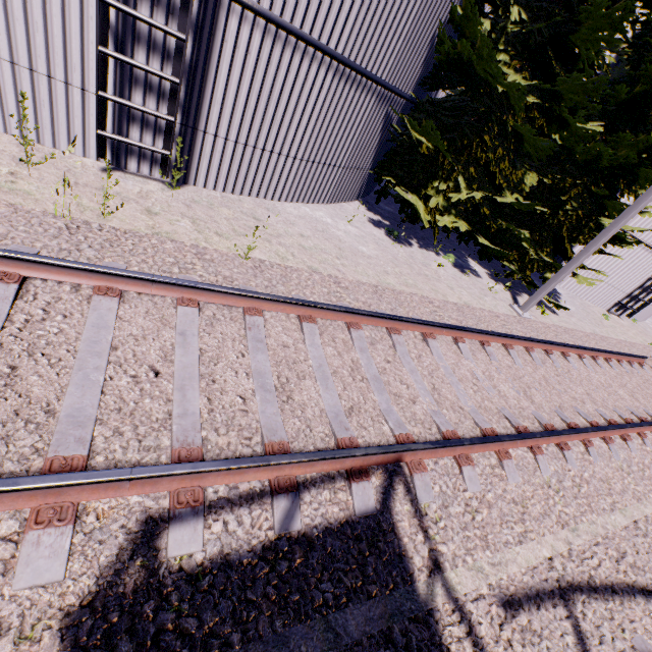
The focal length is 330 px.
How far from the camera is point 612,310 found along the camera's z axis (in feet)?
47.5

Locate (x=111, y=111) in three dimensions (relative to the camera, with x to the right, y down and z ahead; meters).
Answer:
(-3.21, -3.21, 4.88)

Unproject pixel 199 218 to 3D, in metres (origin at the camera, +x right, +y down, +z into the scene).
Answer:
(-2.11, -1.79, 5.42)

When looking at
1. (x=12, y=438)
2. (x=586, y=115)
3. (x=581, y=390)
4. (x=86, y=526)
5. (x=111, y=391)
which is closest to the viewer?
(x=86, y=526)

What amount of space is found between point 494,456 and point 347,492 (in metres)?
2.32

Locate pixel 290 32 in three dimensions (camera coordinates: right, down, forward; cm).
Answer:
(-54, -454, 504)

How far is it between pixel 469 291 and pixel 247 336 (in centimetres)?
676

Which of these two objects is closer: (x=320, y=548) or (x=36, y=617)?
(x=36, y=617)

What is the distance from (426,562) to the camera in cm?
301

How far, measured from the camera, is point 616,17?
235 inches

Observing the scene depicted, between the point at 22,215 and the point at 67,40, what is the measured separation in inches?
98.1

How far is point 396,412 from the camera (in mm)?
4031

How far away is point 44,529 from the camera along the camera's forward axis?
195 cm

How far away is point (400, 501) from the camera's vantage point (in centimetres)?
324

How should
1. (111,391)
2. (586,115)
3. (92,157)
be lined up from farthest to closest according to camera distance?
(586,115), (92,157), (111,391)

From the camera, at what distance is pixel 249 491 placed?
2.66 metres

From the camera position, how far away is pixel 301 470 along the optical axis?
2881 millimetres

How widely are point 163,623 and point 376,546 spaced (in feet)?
5.57

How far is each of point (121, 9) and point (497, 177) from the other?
7.99 m

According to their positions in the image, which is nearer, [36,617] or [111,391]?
[36,617]

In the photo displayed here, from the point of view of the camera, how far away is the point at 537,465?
4.52 metres

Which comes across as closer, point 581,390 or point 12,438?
point 12,438

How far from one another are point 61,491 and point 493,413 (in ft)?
16.8
